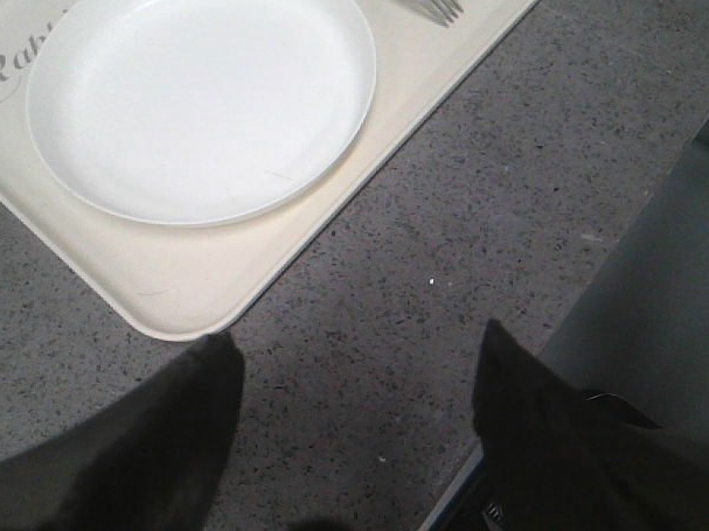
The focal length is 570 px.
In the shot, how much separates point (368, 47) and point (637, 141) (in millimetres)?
150

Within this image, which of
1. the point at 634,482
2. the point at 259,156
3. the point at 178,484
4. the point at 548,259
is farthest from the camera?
the point at 259,156

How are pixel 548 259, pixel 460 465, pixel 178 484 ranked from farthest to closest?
pixel 548 259
pixel 460 465
pixel 178 484

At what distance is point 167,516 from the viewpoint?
0.087 metres

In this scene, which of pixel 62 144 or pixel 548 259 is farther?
pixel 62 144

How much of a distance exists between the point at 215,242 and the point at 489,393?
20.1 centimetres

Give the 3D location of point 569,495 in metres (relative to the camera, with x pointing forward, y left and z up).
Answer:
(0.081, -0.030, -0.032)

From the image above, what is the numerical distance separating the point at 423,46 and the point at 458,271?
0.459 feet

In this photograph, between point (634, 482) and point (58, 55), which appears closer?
point (634, 482)

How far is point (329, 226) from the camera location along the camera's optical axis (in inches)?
11.32

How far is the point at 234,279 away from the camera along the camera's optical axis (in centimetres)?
27.6

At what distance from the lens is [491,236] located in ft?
0.924

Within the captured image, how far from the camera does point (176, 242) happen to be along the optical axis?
0.285m

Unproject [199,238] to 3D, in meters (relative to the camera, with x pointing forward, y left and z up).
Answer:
(0.285, 0.077, 0.013)

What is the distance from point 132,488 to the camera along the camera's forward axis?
0.078m

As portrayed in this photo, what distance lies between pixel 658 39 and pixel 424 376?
23.7 centimetres

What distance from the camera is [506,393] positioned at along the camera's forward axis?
10.1cm

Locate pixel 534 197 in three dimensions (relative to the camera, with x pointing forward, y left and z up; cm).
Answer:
(28.9, -9.1, 3.4)

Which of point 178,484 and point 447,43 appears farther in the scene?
point 447,43

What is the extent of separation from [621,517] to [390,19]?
321 mm

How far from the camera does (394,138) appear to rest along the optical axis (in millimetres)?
301

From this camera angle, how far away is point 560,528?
0.084 metres
